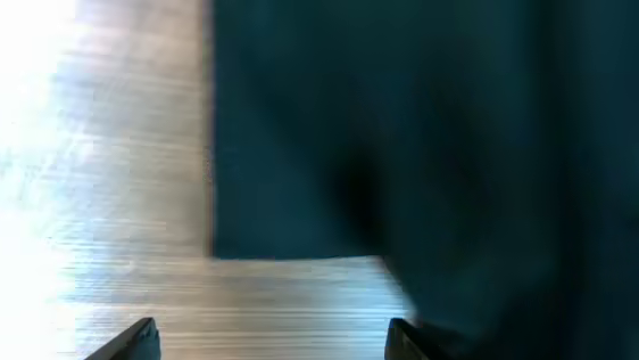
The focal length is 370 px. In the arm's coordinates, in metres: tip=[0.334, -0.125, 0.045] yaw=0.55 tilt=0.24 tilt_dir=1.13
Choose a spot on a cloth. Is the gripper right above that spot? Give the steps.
Cloth: pixel (423, 149)
Spot straight below the gripper: (243, 244)
Gap right in the picture ~ 0.073 m
Gap up in the picture ~ 0.037 m
Picture right, in the arm's axes = (cos(yaw), sin(yaw)) = (cos(0.55), sin(0.55)) = (0.853, 0.523)
Picture up, in the arm's axes = (-sin(yaw), cos(yaw)) = (-0.523, 0.853)
Move = gap right * picture right + gap up * picture up = 0.073 * (0.853, 0.523) + 0.037 * (-0.523, 0.853) = (0.043, 0.070) m
New position = tip + move = (0.334, -0.125) + (0.043, 0.070) = (0.377, -0.055) m
Distance to move = sqrt(0.043**2 + 0.070**2) = 0.082 m
Lined up (within 0.02 m)? 0.082 >= 0.02, so no
